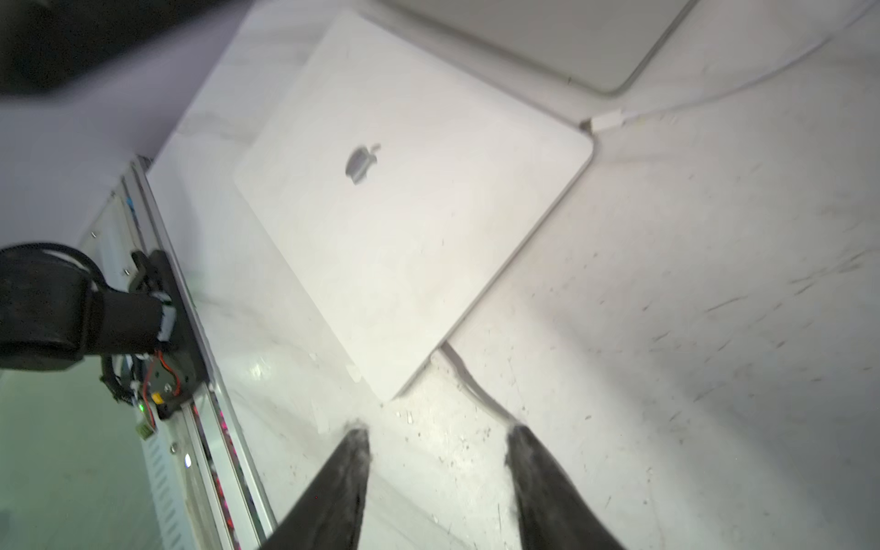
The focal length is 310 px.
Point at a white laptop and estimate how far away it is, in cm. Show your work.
Location: (401, 176)
Edge pixels: (303, 286), (473, 77)
Size in pixels = √((473 - 303)² + (286 - 77)²) = 269 px
Real size ≈ 22.0 cm
Depth = focal length · real size / size in pixels = 310 · 22.0 / 269 = 25.4 cm
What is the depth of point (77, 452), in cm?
38.8
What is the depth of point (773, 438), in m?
0.144
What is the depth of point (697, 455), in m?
0.154
